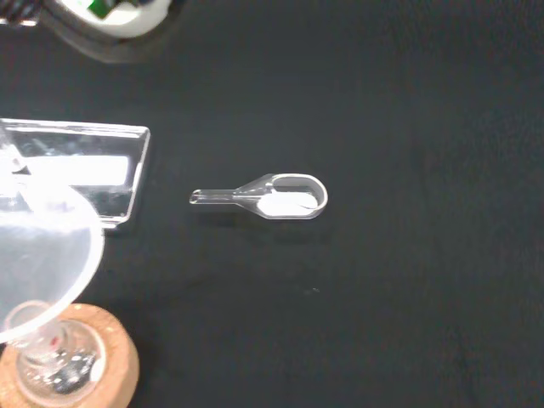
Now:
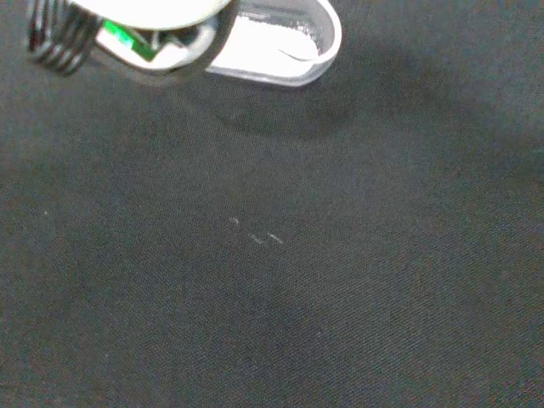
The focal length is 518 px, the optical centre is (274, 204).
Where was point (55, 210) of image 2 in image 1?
[218, 292]
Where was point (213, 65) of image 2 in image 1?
[273, 212]
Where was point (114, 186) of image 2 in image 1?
[241, 276]
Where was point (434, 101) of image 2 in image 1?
[379, 212]
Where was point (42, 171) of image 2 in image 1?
[207, 275]
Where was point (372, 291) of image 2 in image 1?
[368, 303]
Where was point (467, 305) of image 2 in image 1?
[411, 302]
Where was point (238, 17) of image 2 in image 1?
[279, 188]
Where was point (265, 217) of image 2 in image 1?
[313, 279]
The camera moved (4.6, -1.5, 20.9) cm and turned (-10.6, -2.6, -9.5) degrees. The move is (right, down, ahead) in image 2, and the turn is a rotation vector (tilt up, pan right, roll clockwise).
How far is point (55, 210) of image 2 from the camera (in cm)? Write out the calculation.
Same point in image 1: (218, 292)
Lens distortion: small
With the camera's turn undone = (218, 292) rotated by (10.6, 2.6, 9.5) degrees = (237, 187)
Shift in x = 237 - 55 = 182 px
Pixels from centre = 237 - 274 = -37 px
Depth = (focal length * move right - pixels from centre * move ahead) / shift = (518 * 4.6 - (-37) * 20.9) / 182 = (2382.8 - (-773.3)) / 182 = 3156.1 / 182 = 17.3 cm
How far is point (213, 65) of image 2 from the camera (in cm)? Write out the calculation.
Same point in image 1: (273, 212)
Lens distortion: small
With the camera's turn undone = (273, 212) rotated by (10.6, 2.6, 9.5) degrees = (303, 117)
Shift in x = 303 - 213 = 90 px
Pixels from centre = 303 - 274 = 29 px
Depth = (focal length * move right - pixels from centre * move ahead) / shift = (518 * 4.6 - 29 * 20.9) / 90 = (2382.8 - 606.1) / 90 = 1776.7 / 90 = 19.7 cm
